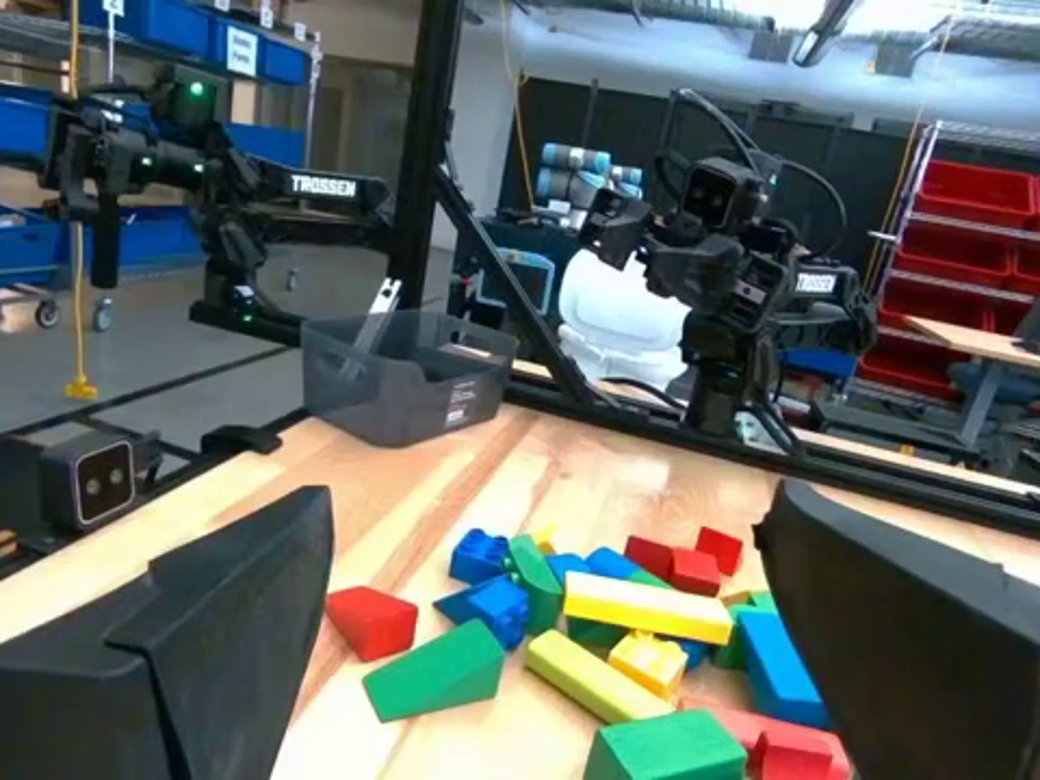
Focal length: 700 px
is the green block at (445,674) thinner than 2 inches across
Yes
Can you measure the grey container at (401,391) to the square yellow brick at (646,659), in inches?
12.3 inches
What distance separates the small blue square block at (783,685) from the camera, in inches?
13.6 inches
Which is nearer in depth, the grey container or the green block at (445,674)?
The green block
